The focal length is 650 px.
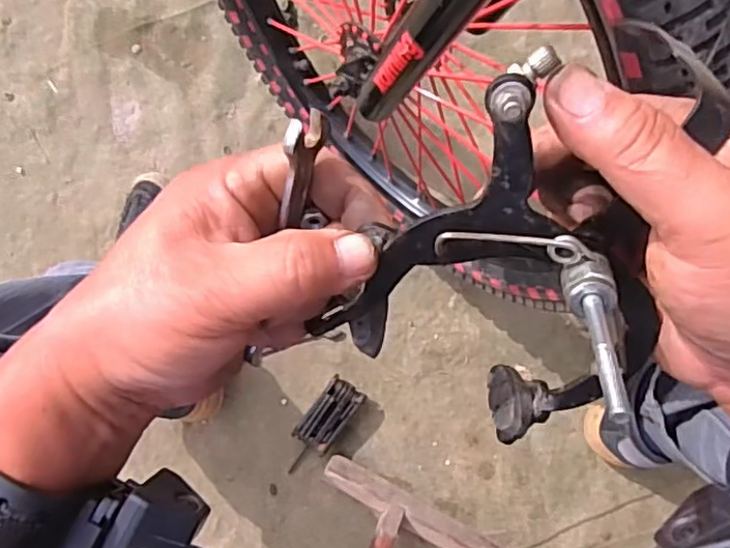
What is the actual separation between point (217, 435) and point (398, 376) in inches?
8.80

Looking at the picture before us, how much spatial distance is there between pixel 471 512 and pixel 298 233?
61.3 centimetres

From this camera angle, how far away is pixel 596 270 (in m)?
0.212

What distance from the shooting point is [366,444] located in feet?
2.439

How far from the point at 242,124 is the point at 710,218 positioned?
620mm

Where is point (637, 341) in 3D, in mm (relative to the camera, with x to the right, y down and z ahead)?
(99, 25, 241)

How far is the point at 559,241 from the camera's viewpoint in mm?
211

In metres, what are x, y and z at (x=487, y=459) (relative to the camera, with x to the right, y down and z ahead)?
(0.137, 0.212, 0.739)

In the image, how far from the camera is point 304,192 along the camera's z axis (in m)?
0.244

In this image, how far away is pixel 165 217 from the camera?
0.228m

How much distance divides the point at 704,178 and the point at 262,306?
134 millimetres

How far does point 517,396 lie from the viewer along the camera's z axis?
0.902 ft

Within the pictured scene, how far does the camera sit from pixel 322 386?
746 mm

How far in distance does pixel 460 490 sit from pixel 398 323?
0.668 feet

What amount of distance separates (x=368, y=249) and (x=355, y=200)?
0.085 ft

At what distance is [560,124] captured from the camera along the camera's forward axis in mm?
193

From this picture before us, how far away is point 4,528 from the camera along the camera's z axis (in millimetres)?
224

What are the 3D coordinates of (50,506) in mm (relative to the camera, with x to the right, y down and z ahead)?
(-117, 86, 234)
